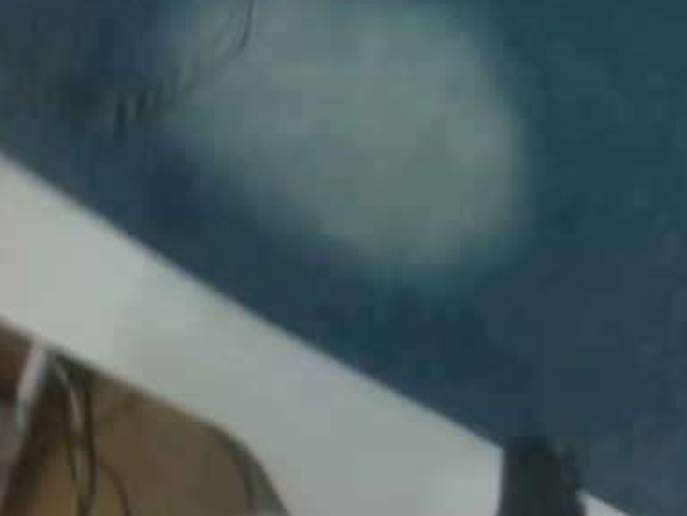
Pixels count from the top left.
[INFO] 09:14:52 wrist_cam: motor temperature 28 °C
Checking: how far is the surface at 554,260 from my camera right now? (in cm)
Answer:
Maybe 39 cm.
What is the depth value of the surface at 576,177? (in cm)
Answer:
Estimated at 39 cm.
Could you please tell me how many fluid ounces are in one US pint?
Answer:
There are 16 US fluid ounces in one US pint.
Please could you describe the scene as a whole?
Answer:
The photo is blurry and tilted, with a dark blue surface that has a large pale patch on it. A white band runs diagonally below the blue, and beyond it at the lower left there are some cables against a brownish area. A dark shape also shows at the bottom edge.
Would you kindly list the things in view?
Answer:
Dark blue surface, pale patch, white band, cables, brownish area, dark object at the bottom edge
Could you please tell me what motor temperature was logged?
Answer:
The logged motor temperature was 28 °C.
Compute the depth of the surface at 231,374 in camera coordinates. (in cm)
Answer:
The camera is 46 cm from the surface at 231,374.
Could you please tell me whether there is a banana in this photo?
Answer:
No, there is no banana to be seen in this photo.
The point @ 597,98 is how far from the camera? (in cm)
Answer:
I'd say 39 cm.
